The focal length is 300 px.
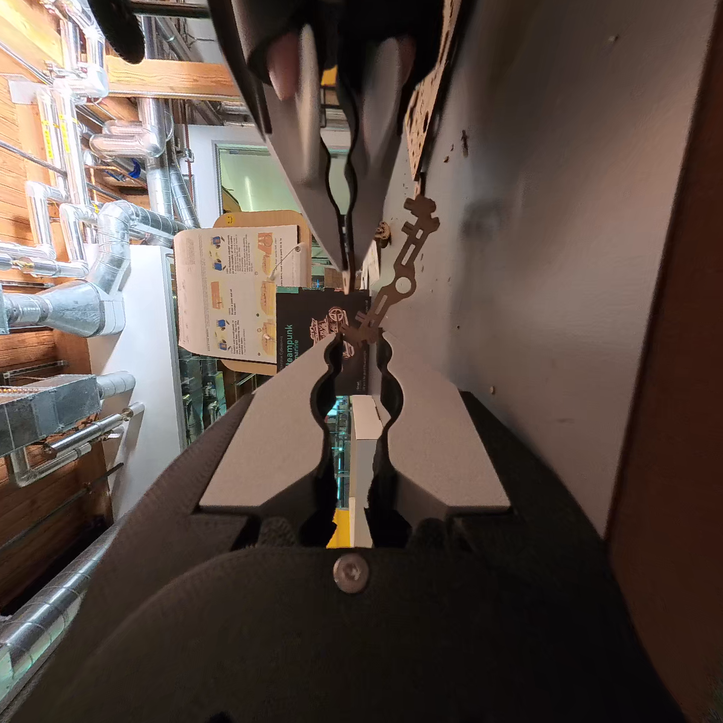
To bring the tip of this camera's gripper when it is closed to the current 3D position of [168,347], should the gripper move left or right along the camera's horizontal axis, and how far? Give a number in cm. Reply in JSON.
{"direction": "left", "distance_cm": 183.9}

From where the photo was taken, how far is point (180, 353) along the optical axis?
3597 millimetres

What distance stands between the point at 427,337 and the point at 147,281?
3343 millimetres

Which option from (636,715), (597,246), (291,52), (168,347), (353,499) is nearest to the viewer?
(636,715)

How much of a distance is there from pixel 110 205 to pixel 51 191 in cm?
36.5

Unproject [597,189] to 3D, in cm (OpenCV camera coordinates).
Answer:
(4.8, -3.5, 6.1)

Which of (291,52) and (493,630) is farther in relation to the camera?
(291,52)

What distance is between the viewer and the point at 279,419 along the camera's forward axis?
0.086 m

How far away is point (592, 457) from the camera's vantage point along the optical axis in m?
0.061

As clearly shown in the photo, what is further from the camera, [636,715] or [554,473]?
[554,473]

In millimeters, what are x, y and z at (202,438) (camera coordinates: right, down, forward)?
(-42, 20, 80)

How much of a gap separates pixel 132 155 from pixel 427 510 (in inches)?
158.48

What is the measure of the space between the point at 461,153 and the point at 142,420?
368.4cm

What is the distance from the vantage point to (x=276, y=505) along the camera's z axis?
6.5cm

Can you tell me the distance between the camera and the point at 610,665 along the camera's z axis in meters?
0.044

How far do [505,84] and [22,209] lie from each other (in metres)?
4.006

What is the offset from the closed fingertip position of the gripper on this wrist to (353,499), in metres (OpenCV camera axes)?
(-0.012, 0.235, 0.333)

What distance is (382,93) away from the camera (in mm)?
112

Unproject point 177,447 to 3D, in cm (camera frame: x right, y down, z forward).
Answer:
(-185.9, 87.2, 307.3)

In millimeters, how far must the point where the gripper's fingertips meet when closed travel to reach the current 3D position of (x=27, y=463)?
3130

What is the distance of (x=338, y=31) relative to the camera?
10.6 cm

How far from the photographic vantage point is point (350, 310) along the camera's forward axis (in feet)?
1.816

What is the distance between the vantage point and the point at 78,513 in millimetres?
3066

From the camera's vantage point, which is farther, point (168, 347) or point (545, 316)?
point (168, 347)

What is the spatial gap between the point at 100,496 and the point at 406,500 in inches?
169.63

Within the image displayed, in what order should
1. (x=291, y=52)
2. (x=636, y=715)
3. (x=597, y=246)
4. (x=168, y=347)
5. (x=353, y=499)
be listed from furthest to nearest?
1. (x=168, y=347)
2. (x=353, y=499)
3. (x=291, y=52)
4. (x=597, y=246)
5. (x=636, y=715)

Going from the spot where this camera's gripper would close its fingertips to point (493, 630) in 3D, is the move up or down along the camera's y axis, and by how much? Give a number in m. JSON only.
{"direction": "down", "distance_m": 0.053}
